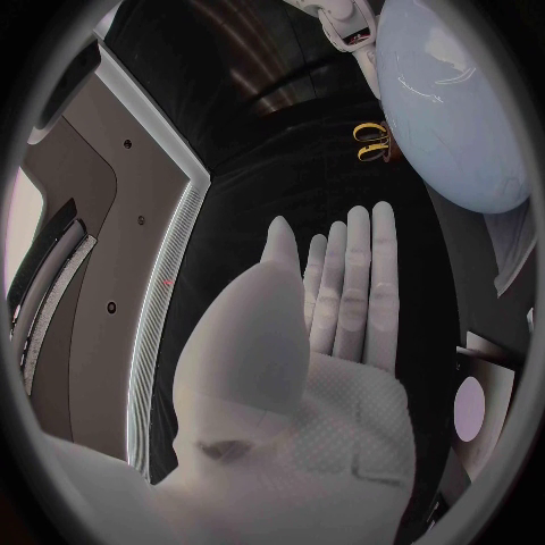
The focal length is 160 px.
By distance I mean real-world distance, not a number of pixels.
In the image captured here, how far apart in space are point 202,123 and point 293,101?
83.5 cm

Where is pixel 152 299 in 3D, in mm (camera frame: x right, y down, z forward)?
(-1047, 184, 1085)

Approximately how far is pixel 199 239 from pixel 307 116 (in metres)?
1.271

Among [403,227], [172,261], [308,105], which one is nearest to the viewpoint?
[403,227]

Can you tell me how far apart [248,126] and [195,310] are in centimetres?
131.6

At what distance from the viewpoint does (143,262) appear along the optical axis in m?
1.026

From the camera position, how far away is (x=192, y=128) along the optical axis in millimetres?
1128

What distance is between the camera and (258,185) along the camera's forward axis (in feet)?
3.699

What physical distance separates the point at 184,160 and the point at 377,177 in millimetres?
1682

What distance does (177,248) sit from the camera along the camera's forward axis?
4.205ft

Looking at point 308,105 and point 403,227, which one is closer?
point 403,227

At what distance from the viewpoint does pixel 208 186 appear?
1.565m

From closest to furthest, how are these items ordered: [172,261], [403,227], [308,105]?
1. [403,227]
2. [308,105]
3. [172,261]

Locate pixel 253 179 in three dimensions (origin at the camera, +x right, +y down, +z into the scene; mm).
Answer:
(-163, -617, 1185)

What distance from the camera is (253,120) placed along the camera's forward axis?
1.085 meters

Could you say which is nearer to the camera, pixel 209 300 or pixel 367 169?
pixel 367 169

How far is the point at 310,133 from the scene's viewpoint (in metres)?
1.045

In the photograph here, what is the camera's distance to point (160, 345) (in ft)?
3.696

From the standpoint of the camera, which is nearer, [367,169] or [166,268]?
[367,169]

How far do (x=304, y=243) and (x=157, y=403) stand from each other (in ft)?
5.281

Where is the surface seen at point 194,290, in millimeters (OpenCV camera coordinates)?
(-613, 109, 1103)

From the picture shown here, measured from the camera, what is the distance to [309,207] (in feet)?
2.772

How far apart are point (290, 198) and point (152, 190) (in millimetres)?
1197
